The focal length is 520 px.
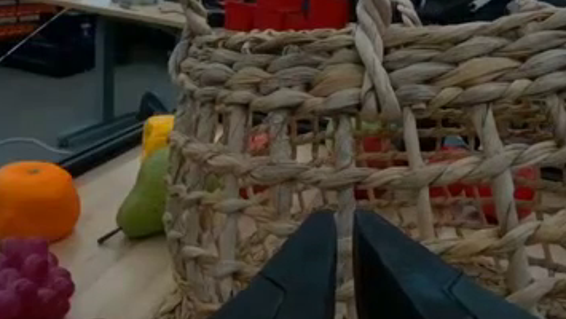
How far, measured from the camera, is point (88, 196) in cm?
54.9

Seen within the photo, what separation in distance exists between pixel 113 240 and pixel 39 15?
3.720 m

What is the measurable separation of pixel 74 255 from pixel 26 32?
3.656m

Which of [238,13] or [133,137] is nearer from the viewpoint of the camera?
[133,137]

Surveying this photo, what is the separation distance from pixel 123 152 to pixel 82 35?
10.500ft

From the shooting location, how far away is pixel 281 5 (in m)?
2.221

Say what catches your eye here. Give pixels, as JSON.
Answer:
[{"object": "basket", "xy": [477, 160]}]

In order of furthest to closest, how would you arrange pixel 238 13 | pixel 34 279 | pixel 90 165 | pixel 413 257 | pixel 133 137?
pixel 238 13 > pixel 133 137 > pixel 90 165 > pixel 34 279 > pixel 413 257

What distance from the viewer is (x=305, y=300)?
0.220 feet

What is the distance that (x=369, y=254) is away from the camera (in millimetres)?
88

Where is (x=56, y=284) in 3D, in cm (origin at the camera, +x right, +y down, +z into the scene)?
(-14.7, 8.1, 34.3)

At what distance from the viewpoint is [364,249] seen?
0.092 meters

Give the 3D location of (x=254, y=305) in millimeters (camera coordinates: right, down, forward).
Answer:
(-4, 19, 66)

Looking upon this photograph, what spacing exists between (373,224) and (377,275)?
0.014 metres

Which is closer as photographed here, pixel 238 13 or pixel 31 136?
pixel 238 13

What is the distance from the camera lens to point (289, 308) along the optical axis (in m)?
0.065

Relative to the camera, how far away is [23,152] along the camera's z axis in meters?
2.511

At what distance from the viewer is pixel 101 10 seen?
2458 mm
